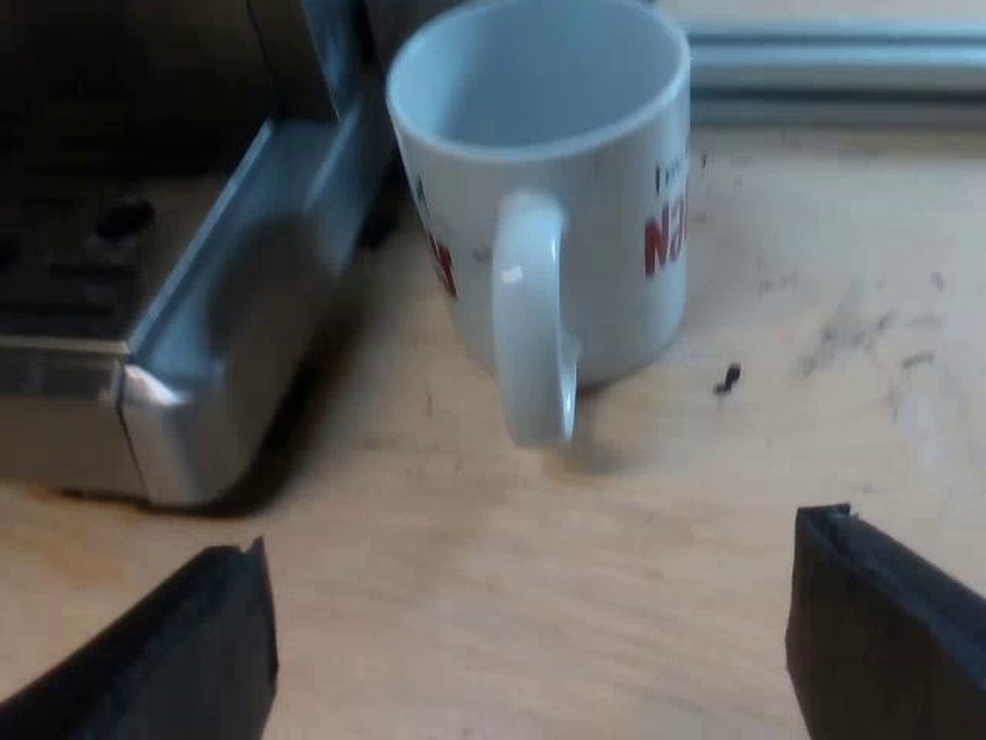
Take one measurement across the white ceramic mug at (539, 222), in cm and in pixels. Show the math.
Real size ≈ 7.7 cm
Opposite edges: (422, 222), (686, 222)
Apparent size = 686 − 422 = 264 px
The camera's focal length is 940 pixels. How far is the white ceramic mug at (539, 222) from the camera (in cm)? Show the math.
Depth = focal length × real size ÷ apparent size = 940 × 7.7 ÷ 264 = 27.4 cm
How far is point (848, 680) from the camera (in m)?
0.098
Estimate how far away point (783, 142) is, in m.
0.366
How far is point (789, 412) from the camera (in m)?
0.283
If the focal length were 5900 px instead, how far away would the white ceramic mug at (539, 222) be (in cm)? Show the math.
Depth = focal length × real size ÷ apparent size = 5900 × 7.7 ÷ 264 = 172.1 cm
